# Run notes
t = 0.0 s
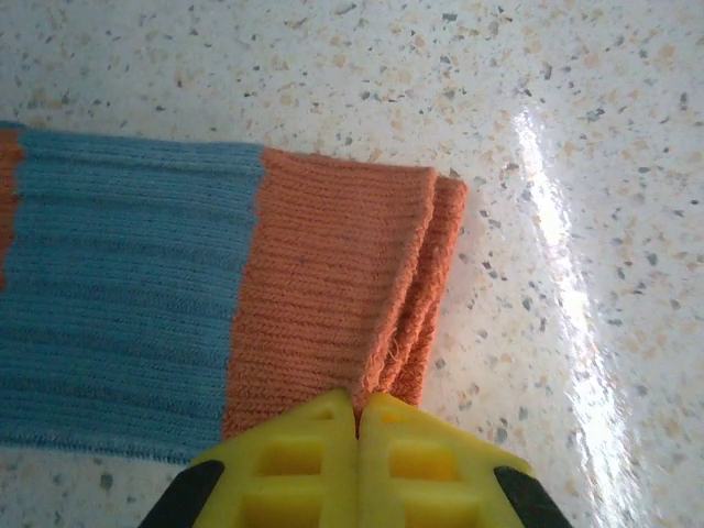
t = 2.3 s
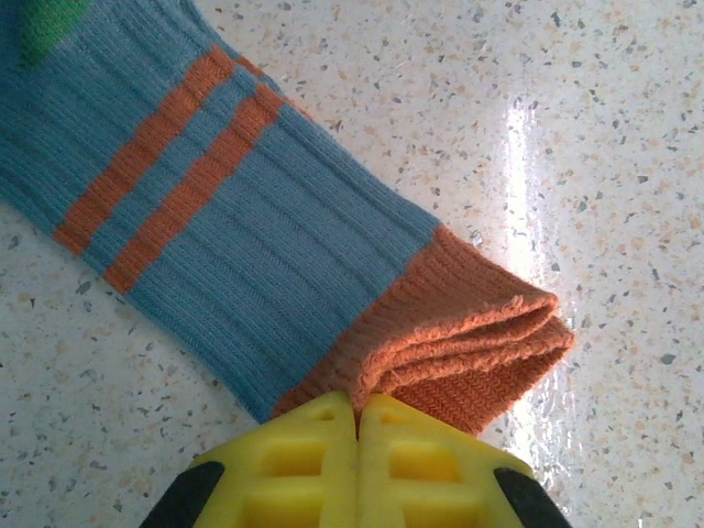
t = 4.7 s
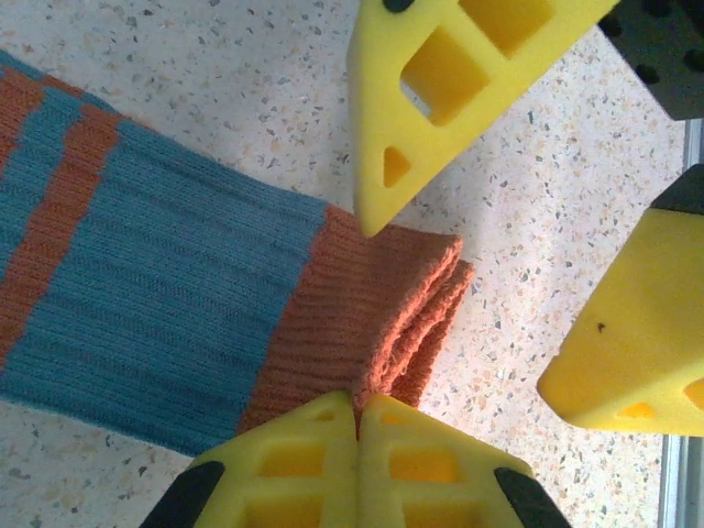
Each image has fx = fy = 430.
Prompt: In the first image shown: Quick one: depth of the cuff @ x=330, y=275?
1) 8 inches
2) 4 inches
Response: 2)

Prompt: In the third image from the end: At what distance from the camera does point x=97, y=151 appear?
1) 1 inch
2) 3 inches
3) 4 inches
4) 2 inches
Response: 3)

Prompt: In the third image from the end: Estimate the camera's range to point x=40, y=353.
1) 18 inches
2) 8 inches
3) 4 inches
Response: 3)

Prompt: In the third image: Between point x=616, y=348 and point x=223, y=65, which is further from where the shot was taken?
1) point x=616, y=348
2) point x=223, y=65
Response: 2)

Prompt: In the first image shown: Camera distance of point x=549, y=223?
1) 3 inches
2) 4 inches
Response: 2)

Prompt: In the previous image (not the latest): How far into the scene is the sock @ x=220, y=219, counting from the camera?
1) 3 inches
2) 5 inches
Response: 2)

